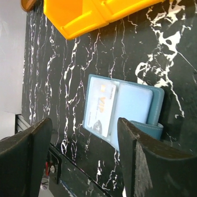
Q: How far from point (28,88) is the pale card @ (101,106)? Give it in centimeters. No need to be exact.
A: 43 centimeters
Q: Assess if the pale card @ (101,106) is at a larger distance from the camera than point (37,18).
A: Nope
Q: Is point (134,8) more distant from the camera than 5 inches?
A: Yep
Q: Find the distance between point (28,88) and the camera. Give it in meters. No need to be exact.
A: 0.64 meters
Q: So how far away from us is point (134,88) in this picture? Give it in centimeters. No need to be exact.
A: 23 centimeters
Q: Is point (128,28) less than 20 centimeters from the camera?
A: Nope
